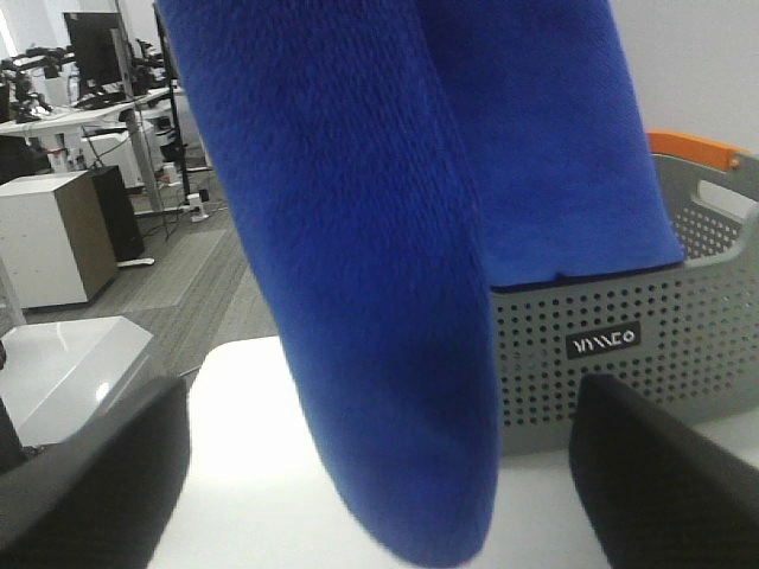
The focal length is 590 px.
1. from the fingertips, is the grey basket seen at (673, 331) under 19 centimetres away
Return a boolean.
false
